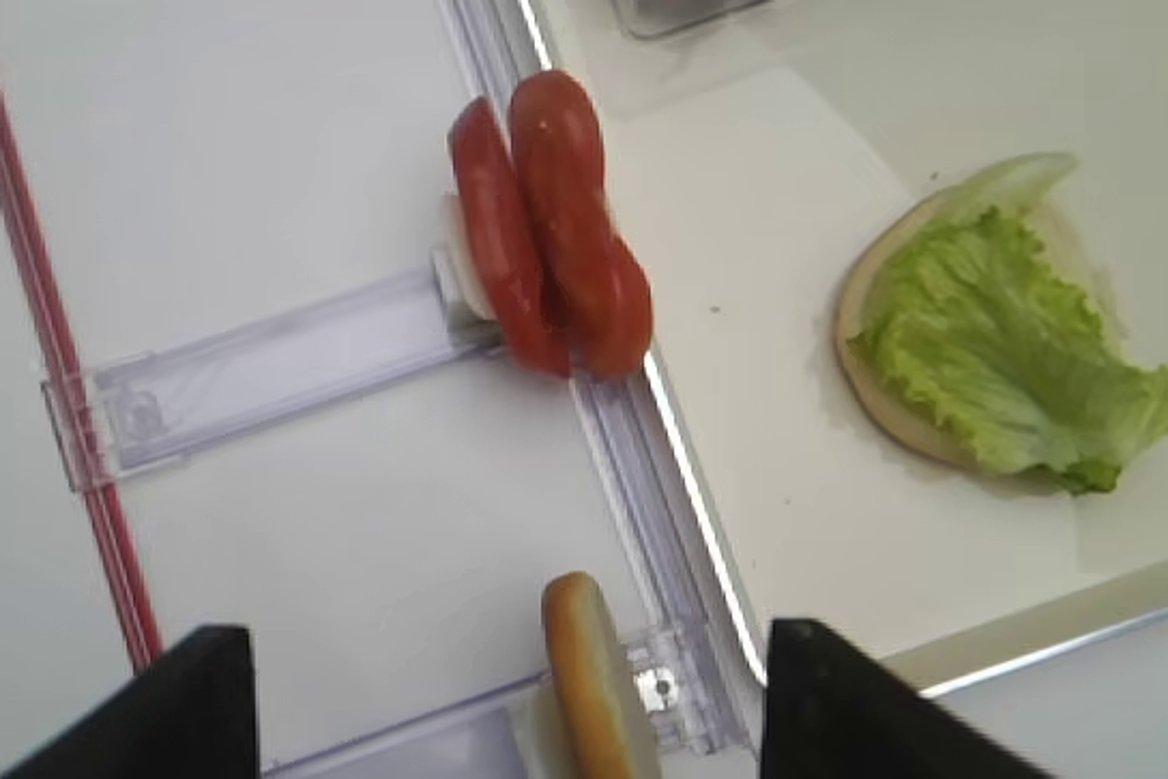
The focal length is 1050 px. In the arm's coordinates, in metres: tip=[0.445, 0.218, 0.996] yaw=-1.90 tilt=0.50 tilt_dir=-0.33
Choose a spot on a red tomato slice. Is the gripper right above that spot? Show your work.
Red tomato slice: at (503, 247)
Going straight down, the gripper lands at: (503, 622)
Offset right in the picture ≈ 0.001 m
Offset up in the picture ≈ 0.105 m
Picture right, in the arm's axes = (cos(yaw), sin(yaw)) = (cos(-1.90), sin(-1.90)) = (-0.323, -0.946)
Picture up, in the arm's axes = (-sin(yaw), cos(yaw)) = (0.946, -0.323)
Move = offset right * picture right + offset up * picture up = 0.001 * (-0.323, -0.946) + 0.105 * (0.946, -0.323) = (0.099, -0.035) m
Goal = tip + move = (0.445, 0.218) + (0.099, -0.035) = (0.544, 0.183) m
Distance to move = sqrt(0.099^2 + (-0.035)^2) = 0.105 m
Lined up (within 0.02 m)? 0.105 >= 0.02, so no
